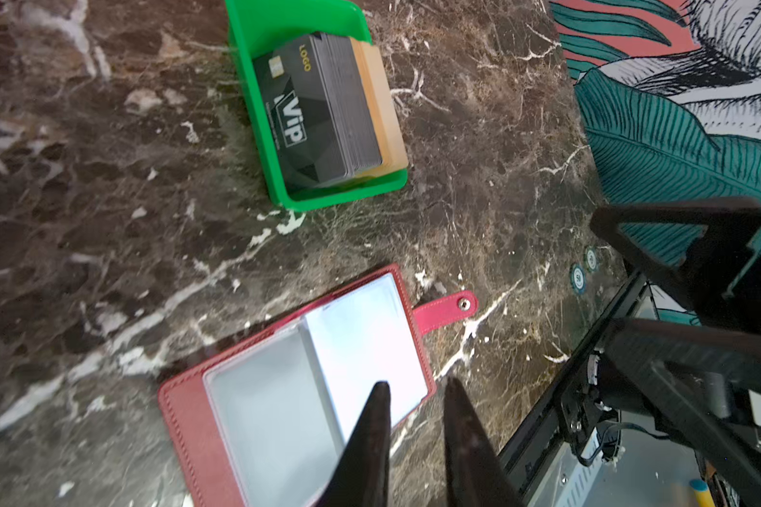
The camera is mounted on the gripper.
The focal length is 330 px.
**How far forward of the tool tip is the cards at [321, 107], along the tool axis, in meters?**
Close to 0.146 meters.

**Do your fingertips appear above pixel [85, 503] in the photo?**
Yes.

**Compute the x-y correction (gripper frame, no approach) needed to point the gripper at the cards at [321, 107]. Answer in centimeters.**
The gripper should go 5.4 centimeters to the left and 5.1 centimeters up.

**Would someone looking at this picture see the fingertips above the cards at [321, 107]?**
No.

